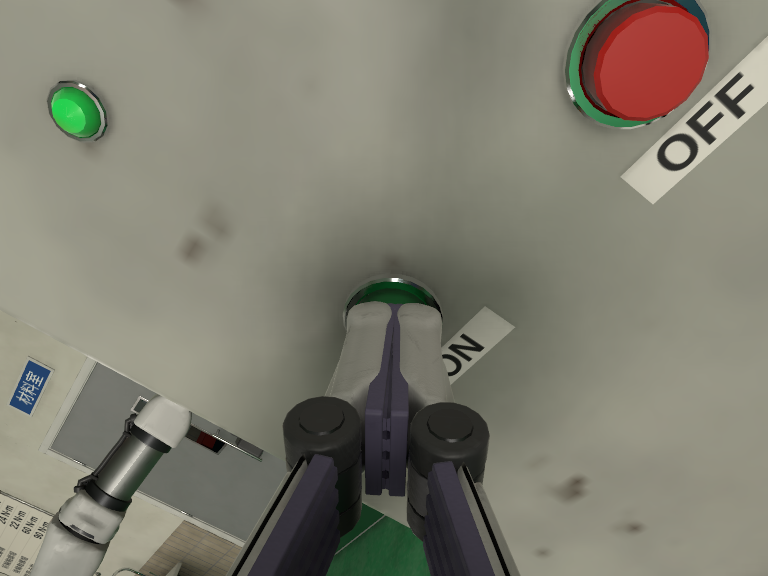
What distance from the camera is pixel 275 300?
160mm

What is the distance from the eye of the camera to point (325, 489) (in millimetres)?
88

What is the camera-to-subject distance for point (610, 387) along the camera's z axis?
0.17 meters

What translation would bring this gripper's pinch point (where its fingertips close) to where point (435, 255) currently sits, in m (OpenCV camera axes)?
(0.012, -0.030, 0.012)

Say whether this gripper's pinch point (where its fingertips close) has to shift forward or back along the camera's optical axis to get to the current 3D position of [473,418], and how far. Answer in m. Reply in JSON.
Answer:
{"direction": "back", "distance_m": 0.035}

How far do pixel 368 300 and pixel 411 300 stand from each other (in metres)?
0.01

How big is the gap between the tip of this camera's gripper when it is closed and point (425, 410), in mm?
34

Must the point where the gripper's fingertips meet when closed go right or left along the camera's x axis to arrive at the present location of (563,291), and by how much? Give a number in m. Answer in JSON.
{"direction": "right", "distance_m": 0.049}

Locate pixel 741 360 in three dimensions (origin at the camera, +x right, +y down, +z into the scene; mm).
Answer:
(107, 22, 156)

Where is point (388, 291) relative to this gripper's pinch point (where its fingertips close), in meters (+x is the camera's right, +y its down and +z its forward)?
(-0.001, -0.020, 0.015)

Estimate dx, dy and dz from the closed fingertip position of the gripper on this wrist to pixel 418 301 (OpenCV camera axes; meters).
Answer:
(0.008, -0.017, 0.016)

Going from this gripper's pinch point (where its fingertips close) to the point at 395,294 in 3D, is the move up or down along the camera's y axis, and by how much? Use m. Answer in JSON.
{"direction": "up", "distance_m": 0.019}

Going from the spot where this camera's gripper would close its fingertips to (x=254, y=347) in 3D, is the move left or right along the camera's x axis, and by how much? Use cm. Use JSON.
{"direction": "left", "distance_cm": 4.4}

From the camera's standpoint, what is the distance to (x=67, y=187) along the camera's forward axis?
146 mm

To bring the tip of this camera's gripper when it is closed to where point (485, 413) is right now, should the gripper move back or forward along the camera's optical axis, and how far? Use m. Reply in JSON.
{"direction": "forward", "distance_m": 0.042}

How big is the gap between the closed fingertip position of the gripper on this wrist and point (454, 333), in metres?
0.03

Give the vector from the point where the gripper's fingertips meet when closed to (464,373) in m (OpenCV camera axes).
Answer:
(0.024, 0.007, 0.034)

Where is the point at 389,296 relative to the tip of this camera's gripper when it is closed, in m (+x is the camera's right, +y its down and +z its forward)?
(-0.001, -0.019, 0.013)
